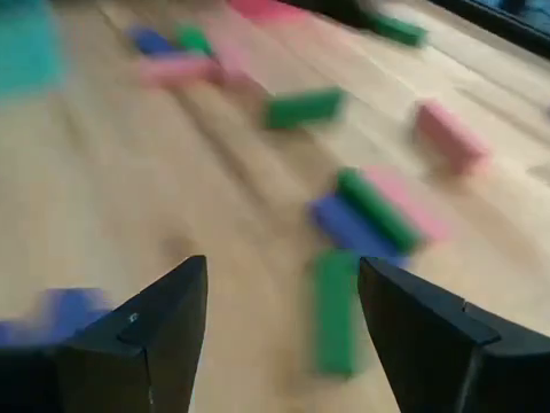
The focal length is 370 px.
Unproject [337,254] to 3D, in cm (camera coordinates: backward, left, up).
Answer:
(-24.1, -4.0, -3.0)

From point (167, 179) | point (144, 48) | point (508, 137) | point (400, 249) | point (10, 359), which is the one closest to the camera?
point (10, 359)

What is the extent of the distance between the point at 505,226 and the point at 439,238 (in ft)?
0.180

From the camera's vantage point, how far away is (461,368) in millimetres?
65

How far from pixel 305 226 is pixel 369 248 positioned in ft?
0.160

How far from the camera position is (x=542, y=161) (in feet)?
1.088

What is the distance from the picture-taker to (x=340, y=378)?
207 mm

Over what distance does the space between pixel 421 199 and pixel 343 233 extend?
8.4cm

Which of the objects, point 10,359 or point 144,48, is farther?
point 144,48

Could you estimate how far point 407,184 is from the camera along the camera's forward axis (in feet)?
0.996

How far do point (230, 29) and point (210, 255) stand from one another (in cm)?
31.3

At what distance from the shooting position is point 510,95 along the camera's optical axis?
0.392m

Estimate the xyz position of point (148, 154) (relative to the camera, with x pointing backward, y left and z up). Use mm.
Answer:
(-304, 105, 43)

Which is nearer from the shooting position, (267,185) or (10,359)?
(10,359)

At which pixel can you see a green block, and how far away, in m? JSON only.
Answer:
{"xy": [335, 310], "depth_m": 0.216}

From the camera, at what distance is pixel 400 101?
373mm

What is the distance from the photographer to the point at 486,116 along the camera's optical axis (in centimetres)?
36.7

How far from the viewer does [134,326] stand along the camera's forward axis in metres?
0.064
